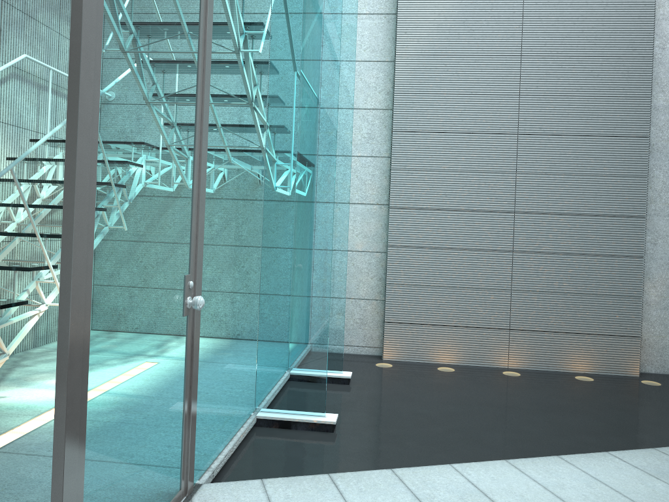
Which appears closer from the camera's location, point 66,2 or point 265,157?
point 265,157

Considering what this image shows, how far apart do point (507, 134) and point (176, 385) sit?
138 inches

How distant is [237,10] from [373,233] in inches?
107

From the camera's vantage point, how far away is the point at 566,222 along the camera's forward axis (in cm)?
456

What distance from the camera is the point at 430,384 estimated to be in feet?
13.2

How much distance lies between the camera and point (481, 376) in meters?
4.29

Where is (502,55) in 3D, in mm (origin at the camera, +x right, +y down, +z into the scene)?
(1339, -1398, 4627)

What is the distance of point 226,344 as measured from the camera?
8.23 ft

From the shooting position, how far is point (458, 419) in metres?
3.28

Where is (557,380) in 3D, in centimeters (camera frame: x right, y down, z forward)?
(165, 111, 429)

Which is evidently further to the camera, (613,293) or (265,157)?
(613,293)

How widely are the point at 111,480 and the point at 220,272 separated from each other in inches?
39.1

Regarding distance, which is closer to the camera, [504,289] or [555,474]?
[555,474]

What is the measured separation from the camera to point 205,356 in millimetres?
2236

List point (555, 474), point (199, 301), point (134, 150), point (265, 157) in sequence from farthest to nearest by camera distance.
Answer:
point (265, 157) > point (555, 474) > point (199, 301) > point (134, 150)

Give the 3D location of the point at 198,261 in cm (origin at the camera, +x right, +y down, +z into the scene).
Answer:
(-49, 11, 210)

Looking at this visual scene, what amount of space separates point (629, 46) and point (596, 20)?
320 millimetres

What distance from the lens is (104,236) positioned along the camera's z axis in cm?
144

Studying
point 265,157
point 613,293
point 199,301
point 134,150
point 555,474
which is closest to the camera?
point 134,150

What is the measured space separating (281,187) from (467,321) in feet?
7.49

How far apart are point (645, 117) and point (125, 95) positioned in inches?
167

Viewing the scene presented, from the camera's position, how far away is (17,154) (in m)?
4.09

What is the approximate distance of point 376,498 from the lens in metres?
2.13
